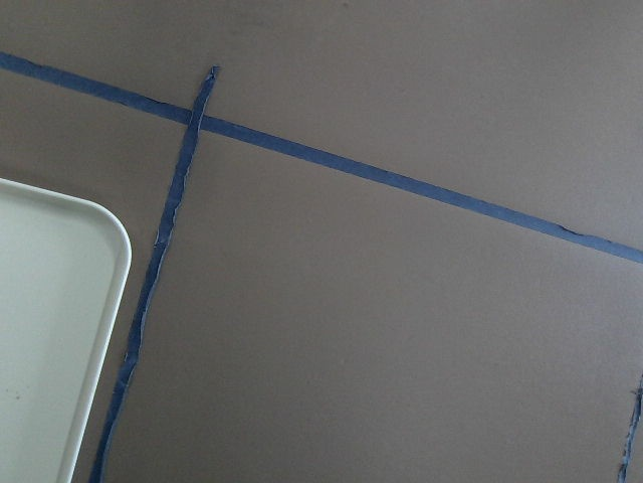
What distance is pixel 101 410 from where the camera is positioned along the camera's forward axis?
0.302 meters

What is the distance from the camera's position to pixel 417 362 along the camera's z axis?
348 mm

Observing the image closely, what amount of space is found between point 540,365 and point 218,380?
24.8 centimetres

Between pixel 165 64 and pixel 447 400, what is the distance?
31.2 cm

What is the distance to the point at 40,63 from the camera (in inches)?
11.58

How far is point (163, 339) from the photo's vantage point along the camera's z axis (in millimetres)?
310

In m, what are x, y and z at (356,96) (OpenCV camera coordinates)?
(0.025, -0.106, 0.337)

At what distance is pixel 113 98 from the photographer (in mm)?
303

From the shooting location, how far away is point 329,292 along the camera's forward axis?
334mm

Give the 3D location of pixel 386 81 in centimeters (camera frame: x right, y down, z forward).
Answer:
(4.7, -11.9, 34.1)

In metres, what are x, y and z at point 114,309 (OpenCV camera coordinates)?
(-0.132, 0.042, 0.297)

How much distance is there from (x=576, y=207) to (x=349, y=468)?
0.268 metres

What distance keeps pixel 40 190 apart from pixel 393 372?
265 mm

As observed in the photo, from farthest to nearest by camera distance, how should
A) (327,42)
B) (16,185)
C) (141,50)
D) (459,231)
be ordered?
(459,231) > (327,42) > (141,50) > (16,185)

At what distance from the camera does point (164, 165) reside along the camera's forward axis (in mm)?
310

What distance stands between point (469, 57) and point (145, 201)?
0.259 m

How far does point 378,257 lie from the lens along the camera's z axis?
341 mm

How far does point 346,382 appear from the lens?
0.336 meters

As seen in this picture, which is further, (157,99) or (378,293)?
(378,293)

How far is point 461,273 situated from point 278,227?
143 millimetres

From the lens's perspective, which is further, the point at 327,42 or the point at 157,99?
the point at 327,42

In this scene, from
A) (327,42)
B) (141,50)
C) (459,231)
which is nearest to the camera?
(141,50)

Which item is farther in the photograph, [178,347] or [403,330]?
[403,330]
